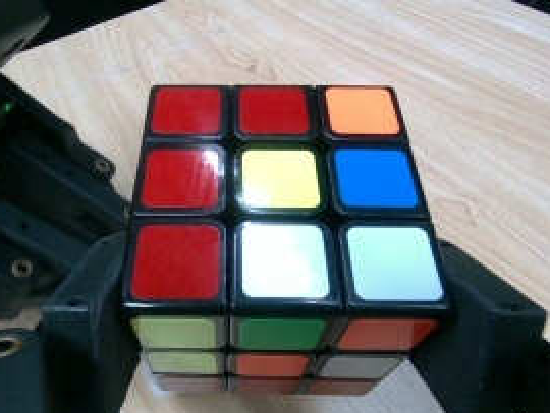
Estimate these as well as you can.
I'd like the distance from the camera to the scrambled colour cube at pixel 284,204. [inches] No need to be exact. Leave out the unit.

3

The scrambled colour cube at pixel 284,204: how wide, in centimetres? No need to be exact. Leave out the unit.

5

